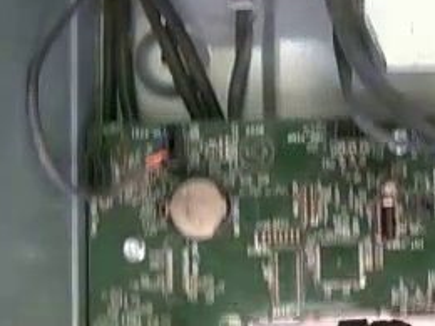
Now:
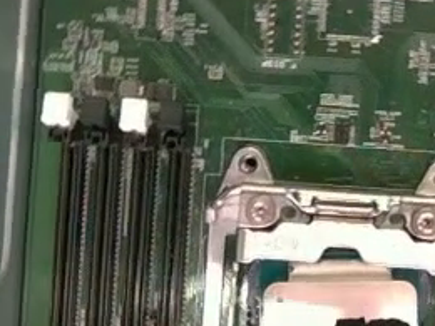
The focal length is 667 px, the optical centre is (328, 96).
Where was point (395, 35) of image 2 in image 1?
[378, 278]
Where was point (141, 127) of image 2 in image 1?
out of view
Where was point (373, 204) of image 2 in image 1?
out of view
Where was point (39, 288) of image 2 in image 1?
out of view
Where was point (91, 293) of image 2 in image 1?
out of view
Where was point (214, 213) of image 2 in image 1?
out of view
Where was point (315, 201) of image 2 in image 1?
out of view
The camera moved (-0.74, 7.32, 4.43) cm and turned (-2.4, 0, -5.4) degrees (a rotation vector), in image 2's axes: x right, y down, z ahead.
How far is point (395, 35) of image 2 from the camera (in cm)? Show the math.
In image 1: (378, 278)
Lens distortion: small
Without the rotation = (378, 278) rotated by (2.4, 0, 5.4) degrees = (362, 252)
Parallax in y = 252 − 35 = 217 px
Pixels from centre = 252 − 96 = 156 px
Depth = (focal length × move down − pixels from centre × move ahead) / parallax = (667 × 7.32 − 156 × 4.43) / 217 = (4882.44 − 691.08) / 217 = 4191.36 / 217 = 19.3 cm
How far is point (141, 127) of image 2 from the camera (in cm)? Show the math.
In image 1: out of view, so can't triangulate
Depth by eye ≈ 17.4 cm
